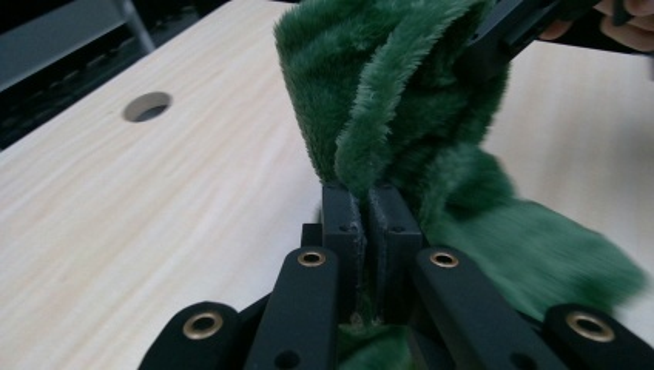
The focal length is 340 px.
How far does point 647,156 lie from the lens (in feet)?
0.794

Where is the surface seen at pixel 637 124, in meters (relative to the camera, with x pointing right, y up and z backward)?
(0.245, 0.048, -0.262)

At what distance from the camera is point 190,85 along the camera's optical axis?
14.04 inches

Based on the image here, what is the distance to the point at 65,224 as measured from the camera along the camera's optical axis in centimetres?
25.4

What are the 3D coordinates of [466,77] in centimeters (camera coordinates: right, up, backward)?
(5.1, 4.0, -12.3)

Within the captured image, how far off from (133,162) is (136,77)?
0.470 ft

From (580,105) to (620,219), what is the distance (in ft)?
0.379

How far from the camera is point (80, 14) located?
124.1cm

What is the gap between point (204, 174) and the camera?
272 mm

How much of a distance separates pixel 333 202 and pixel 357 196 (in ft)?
0.048

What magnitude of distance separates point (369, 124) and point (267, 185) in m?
0.174

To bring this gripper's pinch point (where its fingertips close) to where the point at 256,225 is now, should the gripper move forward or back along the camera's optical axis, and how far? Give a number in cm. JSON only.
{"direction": "forward", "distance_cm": 12.3}

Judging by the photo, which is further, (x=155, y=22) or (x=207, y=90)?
(x=155, y=22)

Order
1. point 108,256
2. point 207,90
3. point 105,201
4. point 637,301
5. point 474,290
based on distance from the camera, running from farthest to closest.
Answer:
point 207,90, point 105,201, point 108,256, point 637,301, point 474,290

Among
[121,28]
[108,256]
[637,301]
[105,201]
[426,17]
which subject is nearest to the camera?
[426,17]

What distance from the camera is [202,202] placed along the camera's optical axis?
0.255 metres

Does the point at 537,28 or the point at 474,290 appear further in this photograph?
the point at 537,28

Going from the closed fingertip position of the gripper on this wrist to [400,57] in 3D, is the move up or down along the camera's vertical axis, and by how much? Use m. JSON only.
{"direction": "up", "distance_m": 0.041}

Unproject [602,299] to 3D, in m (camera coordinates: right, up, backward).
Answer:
(0.142, -0.059, -0.171)

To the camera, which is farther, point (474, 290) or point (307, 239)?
point (307, 239)

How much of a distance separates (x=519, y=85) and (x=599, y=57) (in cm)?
9.3

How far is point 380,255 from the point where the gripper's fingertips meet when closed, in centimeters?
3.3

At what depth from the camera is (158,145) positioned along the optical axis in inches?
11.83

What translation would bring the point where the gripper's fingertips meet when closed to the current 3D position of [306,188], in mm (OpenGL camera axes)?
(-25, 5, -139)

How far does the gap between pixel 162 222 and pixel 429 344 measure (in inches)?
8.91

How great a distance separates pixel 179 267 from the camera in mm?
221

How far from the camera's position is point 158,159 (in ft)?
0.951
